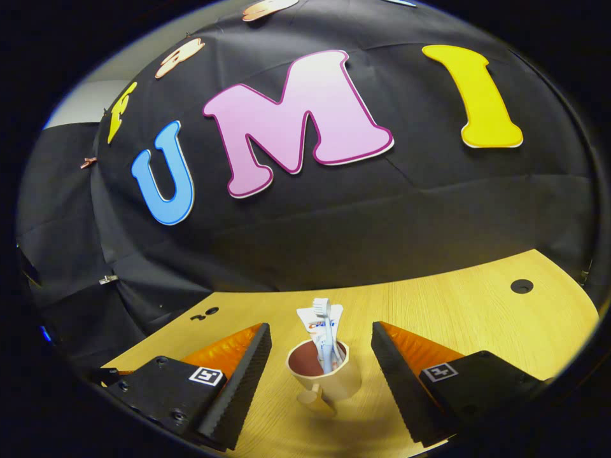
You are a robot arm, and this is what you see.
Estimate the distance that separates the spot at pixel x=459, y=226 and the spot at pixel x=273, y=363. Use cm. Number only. 45.9
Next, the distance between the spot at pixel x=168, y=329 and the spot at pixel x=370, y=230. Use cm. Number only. 70.6
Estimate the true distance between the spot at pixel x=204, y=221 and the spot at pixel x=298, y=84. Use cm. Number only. 43.4
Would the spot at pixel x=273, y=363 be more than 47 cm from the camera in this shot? No
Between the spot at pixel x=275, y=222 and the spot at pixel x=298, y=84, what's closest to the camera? spot at pixel x=298, y=84
